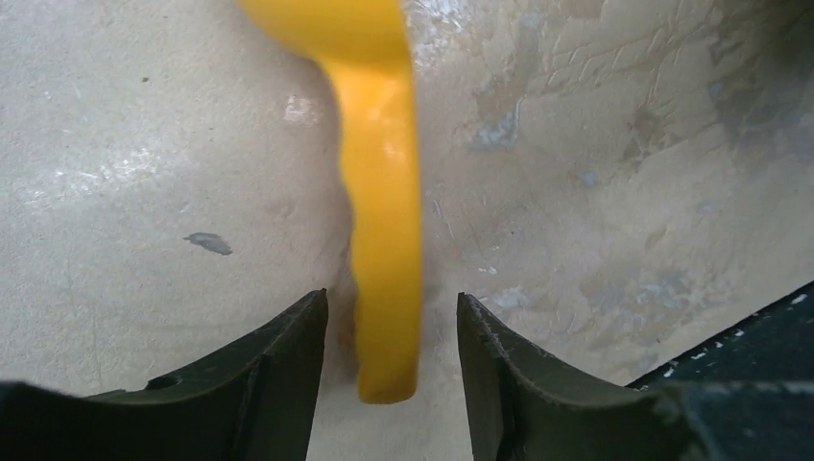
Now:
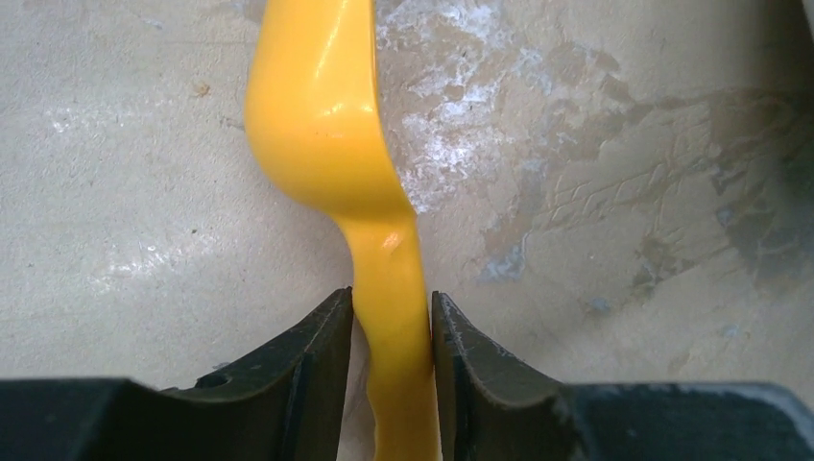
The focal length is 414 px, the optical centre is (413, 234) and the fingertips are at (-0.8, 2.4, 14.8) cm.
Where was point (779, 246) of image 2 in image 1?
[761, 123]
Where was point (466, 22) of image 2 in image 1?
out of view
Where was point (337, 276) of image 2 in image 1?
[318, 138]
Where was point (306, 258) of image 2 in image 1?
[282, 117]
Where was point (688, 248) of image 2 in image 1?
[678, 122]
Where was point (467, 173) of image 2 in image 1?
[461, 25]
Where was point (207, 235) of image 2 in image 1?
[163, 85]
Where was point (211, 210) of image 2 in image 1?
[164, 54]
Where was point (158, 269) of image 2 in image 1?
[106, 124]
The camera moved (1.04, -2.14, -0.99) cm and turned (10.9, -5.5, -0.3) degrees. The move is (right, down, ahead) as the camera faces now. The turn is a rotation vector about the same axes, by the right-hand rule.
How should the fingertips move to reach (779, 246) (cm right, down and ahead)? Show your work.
Match in image 1: (761, 123)
Lens distortion: small
Corrected for the turn = (761, 123) rotated by (-10.9, 5.5, 0.3) degrees = (822, 200)
Parallax in y = 200 − 246 = -46 px
Pixels from centre = 200 − 234 = -34 px
Depth = (focal length × move down − pixels from centre × move ahead) ÷ parallax = (414 × (-2.14) − (-34) × (-0.99)) ÷ (-46) = (-885.96 − 33.66) ÷ (-46) = -919.62 ÷ (-46) = 20.0 cm
Right of the camera ≈ 18.0 cm
Down from the camera ≈ 0.6 cm
From the fingertips = (right, down, depth) − fingertips = (18.0, 0.6, 20.0) − (-0.8, 2.4, 14.8) = (18.8, -1.8, 5.2) cm
Between the fingers? no
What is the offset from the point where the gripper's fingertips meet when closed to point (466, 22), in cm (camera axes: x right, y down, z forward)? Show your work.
Match in image 1: out of view, so can't triangulate
Estimated depth ≈ 16.8 cm
Right of the camera = (x − centre x) × depth ÷ focal length = (466 − 413) × 16.8 ÷ 414 = 2.2 cm
Down from the camera = (y − centre y) × depth ÷ focal length = (22 − 234) × 16.8 ÷ 414 = -8.6 cm
From the fingertips = (right, down, depth) − fingertips = (2.2, -8.6, 16.8) − (-0.8, 2.4, 14.8) = (3.0, -11.0, 2.0) cm
Between the fingers? no
